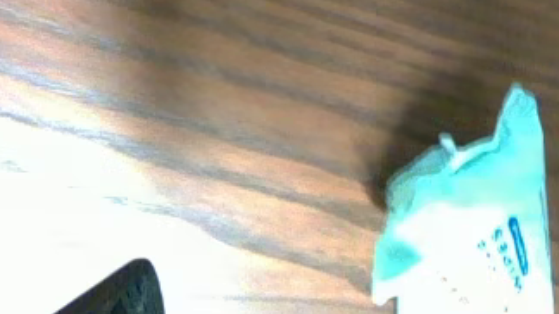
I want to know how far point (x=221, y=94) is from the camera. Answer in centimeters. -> 16
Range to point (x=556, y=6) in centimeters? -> 18
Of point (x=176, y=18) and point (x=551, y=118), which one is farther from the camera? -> point (x=551, y=118)
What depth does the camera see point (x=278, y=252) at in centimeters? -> 18
